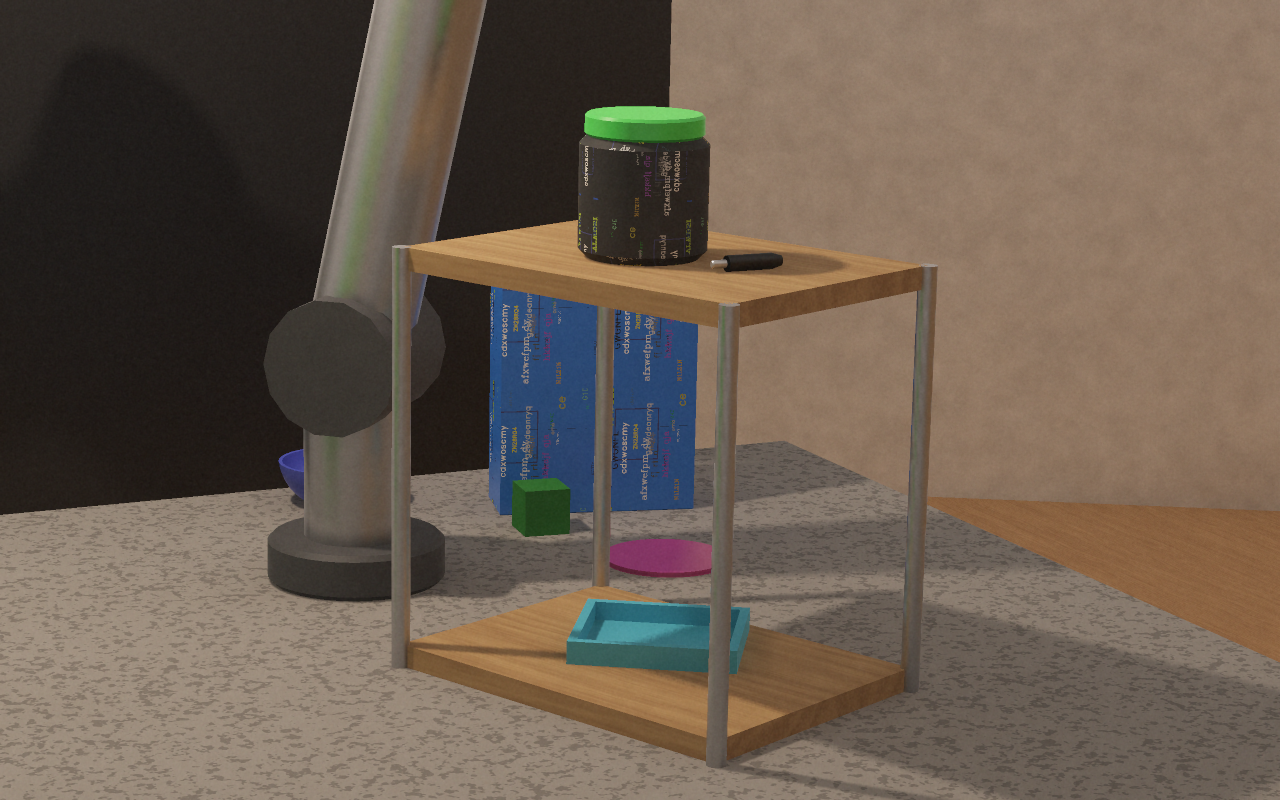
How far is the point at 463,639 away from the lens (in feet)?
6.359

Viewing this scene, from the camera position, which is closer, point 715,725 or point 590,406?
point 715,725

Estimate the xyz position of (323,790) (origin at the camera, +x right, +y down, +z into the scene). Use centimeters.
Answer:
(-19.2, 23.7, 168.9)

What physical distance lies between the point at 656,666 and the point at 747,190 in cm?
373.7

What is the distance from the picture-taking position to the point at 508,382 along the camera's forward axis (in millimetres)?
2303

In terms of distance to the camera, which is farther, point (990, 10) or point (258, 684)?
point (990, 10)

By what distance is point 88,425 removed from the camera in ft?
8.542

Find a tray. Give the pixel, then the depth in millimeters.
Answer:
(650,636), 1944 millimeters

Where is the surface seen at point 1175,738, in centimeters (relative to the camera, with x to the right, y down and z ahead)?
(34.9, 22.1, 181.5)

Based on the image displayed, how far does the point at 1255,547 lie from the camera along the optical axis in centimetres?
534.0

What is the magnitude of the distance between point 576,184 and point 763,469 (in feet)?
1.399

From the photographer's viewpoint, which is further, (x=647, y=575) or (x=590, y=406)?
(x=590, y=406)

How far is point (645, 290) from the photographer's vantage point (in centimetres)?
172.7

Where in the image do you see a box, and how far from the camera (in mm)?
(562, 403), 2317 mm

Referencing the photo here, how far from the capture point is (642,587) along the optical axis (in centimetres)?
212.8

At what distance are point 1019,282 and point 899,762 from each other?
3874 mm

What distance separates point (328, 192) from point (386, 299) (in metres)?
0.632

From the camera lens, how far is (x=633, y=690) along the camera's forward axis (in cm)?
183.7

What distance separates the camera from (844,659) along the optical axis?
6.274 ft
